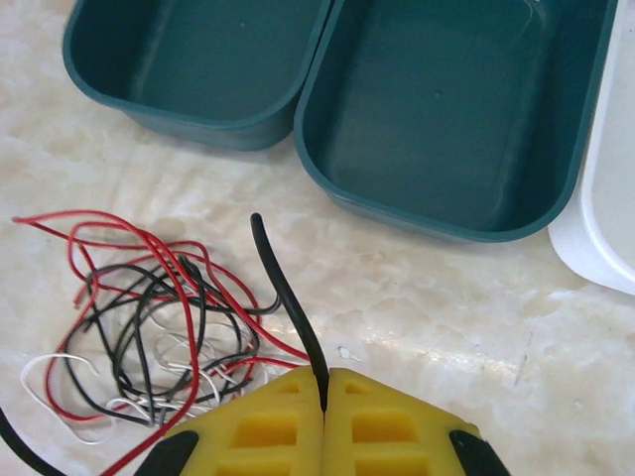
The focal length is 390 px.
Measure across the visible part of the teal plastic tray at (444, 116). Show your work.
Physical size ≈ 16.5 cm
Edges: (309, 71), (589, 130)
Apparent size = sqrt((589 - 309)^2 + (130 - 71)^2) = 286 px
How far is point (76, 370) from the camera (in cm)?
27.2
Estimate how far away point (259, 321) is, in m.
0.27
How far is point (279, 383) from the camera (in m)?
0.08
